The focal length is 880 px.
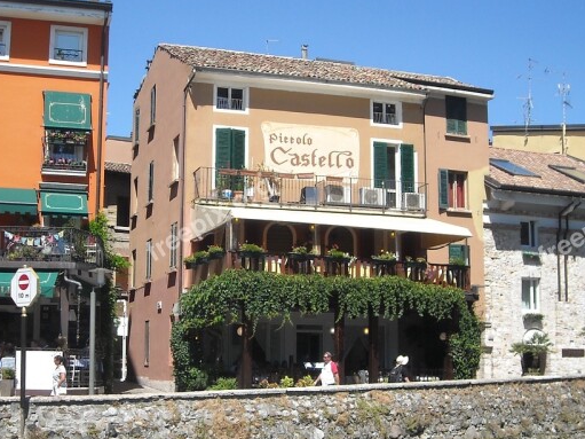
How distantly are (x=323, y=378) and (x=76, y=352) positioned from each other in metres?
7.56

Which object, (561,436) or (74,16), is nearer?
(561,436)

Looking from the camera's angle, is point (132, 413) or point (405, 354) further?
point (405, 354)

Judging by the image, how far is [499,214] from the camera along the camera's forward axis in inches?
1341

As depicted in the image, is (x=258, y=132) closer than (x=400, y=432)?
No

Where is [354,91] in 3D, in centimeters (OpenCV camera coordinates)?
(220, -458, 3206)

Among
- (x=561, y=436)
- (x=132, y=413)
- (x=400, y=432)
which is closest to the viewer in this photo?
(x=132, y=413)

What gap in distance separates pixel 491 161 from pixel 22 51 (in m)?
19.0

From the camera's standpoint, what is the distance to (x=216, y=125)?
30.4 m

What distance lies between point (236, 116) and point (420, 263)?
8.03 metres

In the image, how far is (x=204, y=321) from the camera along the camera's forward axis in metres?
27.1

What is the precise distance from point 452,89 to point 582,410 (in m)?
13.3

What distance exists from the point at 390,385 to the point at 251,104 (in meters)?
13.4

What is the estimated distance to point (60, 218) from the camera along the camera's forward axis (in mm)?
28735

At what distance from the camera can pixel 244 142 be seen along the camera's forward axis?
3054 cm

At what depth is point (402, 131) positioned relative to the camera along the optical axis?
3294 centimetres

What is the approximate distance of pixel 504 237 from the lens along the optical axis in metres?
34.1

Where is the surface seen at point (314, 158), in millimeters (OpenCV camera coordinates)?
(755, -2126, 31294)

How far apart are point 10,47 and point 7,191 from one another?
5086 millimetres

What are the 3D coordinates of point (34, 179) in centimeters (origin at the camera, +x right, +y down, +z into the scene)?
(-860, -135, 2918)

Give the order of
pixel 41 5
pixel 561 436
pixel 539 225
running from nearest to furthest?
pixel 561 436 → pixel 41 5 → pixel 539 225

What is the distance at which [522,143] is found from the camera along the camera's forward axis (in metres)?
46.7

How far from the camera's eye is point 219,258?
2759cm
